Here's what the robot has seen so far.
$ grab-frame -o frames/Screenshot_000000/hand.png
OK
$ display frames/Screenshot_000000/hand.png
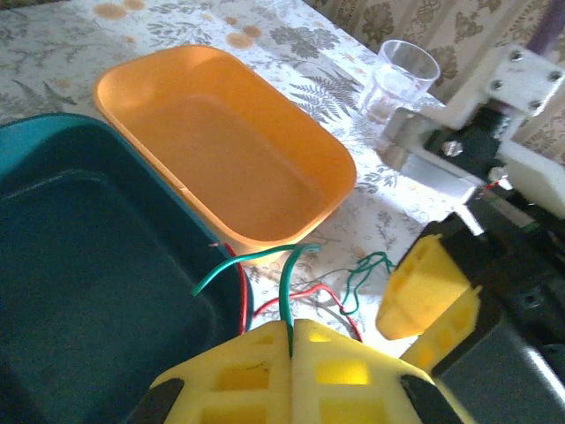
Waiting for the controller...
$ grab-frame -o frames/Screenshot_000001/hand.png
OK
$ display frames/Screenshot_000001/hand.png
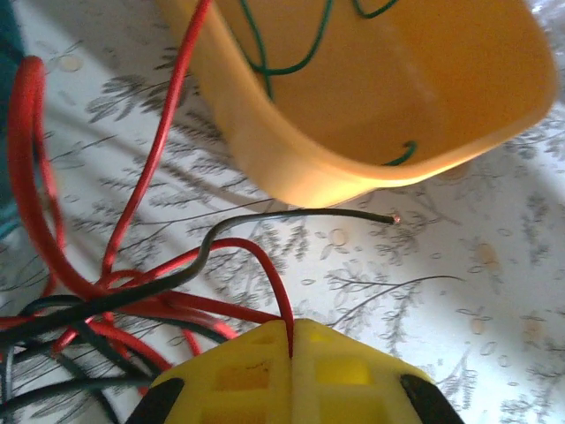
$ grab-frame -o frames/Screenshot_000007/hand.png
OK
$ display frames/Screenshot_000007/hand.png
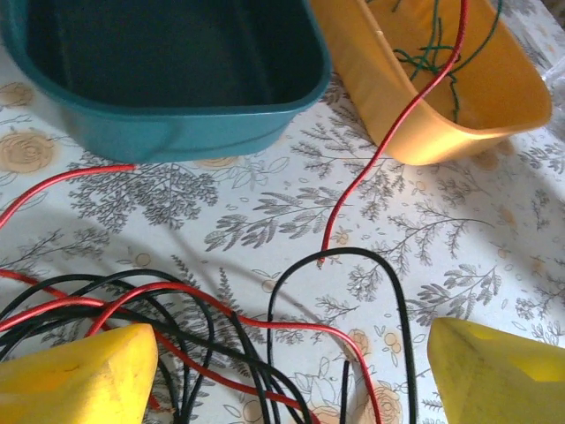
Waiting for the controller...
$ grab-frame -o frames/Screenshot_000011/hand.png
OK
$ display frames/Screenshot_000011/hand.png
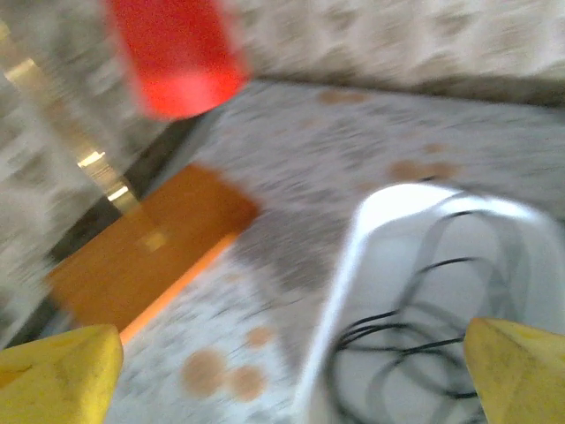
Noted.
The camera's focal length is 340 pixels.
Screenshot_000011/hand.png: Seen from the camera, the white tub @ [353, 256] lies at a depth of 0.341 m.
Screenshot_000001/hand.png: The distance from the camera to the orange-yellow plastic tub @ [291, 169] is 0.116 m.
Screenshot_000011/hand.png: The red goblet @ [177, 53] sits 0.210 m from the camera.
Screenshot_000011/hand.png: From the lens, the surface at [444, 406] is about 0.257 m away.
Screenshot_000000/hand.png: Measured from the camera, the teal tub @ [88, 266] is 0.280 m away.
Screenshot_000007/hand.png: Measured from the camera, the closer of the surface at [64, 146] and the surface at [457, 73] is the surface at [64, 146].
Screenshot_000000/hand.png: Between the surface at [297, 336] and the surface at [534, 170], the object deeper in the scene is the surface at [534, 170].
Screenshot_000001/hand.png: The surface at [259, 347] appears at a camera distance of 0.075 m.
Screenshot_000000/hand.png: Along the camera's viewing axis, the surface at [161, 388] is 0.062 m out.
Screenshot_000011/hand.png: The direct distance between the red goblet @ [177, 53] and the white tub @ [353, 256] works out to 0.235 m.
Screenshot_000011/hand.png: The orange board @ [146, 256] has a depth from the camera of 0.356 m.
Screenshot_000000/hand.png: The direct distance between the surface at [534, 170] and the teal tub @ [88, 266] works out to 0.302 m.
